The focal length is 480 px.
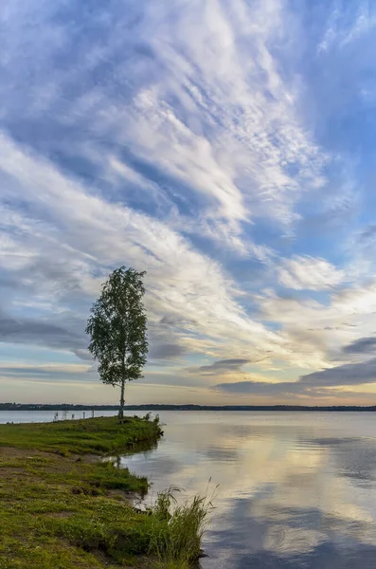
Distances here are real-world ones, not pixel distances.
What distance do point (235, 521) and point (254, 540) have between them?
3098mm

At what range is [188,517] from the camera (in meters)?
16.4

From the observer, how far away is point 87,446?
46.1 meters

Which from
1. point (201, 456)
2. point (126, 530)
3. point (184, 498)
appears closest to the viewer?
point (126, 530)

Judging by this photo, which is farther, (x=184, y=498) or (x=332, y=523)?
(x=184, y=498)

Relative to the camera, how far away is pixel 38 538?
566 inches

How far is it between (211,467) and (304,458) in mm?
13809

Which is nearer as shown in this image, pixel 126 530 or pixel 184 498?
pixel 126 530

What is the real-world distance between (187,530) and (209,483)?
1728 centimetres

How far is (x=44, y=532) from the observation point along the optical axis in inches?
593

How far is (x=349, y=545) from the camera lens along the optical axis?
1989 cm

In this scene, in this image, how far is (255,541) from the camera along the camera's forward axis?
19875 mm

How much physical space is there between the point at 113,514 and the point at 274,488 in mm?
17097

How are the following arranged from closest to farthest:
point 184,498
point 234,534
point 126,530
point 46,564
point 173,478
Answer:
point 46,564 → point 126,530 → point 234,534 → point 184,498 → point 173,478

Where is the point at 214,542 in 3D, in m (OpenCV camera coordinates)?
(1.07, 10.37, 19.45)

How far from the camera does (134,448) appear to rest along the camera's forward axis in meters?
57.2

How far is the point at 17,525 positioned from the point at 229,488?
1926 cm

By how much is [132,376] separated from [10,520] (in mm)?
53618

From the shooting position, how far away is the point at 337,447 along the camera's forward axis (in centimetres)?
6619

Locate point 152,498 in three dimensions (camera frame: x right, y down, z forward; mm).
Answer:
(-1956, 11606, 26312)

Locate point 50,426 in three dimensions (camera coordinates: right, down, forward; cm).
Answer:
(-1721, 1775, 6069)

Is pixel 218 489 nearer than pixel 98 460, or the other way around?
pixel 218 489

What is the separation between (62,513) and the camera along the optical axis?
17.8 metres
